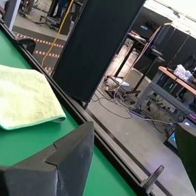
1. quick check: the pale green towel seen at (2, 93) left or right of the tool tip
Left.
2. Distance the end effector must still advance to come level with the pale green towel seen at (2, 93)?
9.0 in.
